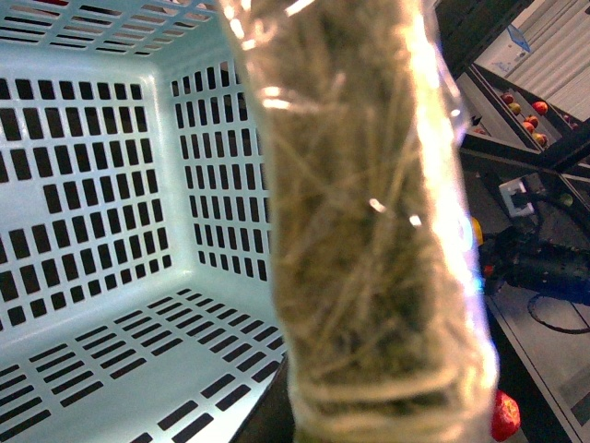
If I'm looking through this camera, how far away is the point at (107, 178)? Round it. Use a full sentence.
Answer:
From where the picture was taken, the point at (107, 178) is about 29 centimeters away.
If I'm looking through this camera, how far away is the point at (161, 298)? Round it. Use a full sentence.
Answer:
From where the picture was taken, the point at (161, 298) is about 32 centimeters away.
If I'm looking through this camera, how far away is the point at (64, 29)? Round it. Use a full sentence.
Answer:
From where the picture was taken, the point at (64, 29) is about 21 centimeters away.
If I'm looking through this camera, how far away is the point at (109, 258)? Round it. Use a full sentence.
Answer:
From where the picture was taken, the point at (109, 258) is about 30 centimeters away.
If I'm looking through this camera, how far away is the point at (57, 243)? Round it. Use a full sentence.
Answer:
From where the picture was taken, the point at (57, 243) is about 26 centimeters away.
If I'm looking through this camera, how far away is the point at (190, 307)? Round it. Use a full sentence.
Answer:
From where the picture was taken, the point at (190, 307) is about 29 centimeters away.
